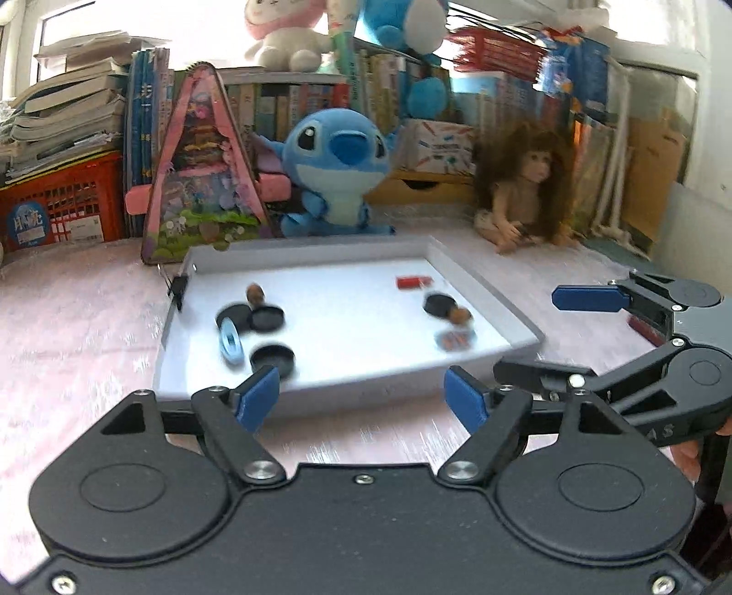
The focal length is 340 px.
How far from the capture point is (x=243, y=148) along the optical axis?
0.367m

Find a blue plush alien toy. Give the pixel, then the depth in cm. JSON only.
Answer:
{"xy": [337, 178], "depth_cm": 42.3}

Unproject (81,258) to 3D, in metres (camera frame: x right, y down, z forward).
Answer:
(-0.401, -0.043, 0.359)

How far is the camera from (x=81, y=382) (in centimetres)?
19.5

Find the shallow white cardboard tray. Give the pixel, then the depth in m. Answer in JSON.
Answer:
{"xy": [366, 389], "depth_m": 0.213}

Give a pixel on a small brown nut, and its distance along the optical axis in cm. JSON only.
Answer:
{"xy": [255, 291], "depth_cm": 31.5}

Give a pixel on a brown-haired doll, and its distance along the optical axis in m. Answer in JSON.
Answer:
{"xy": [526, 188], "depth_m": 0.540}

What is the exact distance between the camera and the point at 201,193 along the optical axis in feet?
1.257

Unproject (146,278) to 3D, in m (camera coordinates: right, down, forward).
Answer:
(-0.258, -0.012, 0.344)

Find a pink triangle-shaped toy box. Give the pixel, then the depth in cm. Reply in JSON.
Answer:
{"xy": [201, 178], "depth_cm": 37.7}

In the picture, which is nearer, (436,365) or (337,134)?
(436,365)

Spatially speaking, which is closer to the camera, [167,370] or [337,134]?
[167,370]

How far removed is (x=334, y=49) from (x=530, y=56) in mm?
437

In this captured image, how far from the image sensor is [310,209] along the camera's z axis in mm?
440

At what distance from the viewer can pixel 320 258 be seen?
0.408 meters

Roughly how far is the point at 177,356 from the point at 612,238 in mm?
902

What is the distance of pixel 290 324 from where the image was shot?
0.995 feet

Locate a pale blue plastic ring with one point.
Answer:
(230,341)

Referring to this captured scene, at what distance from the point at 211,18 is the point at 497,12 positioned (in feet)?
2.147

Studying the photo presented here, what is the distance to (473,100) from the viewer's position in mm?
567

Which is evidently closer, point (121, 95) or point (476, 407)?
point (476, 407)

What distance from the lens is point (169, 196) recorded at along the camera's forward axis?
0.364 metres

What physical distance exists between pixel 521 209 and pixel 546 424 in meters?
0.552
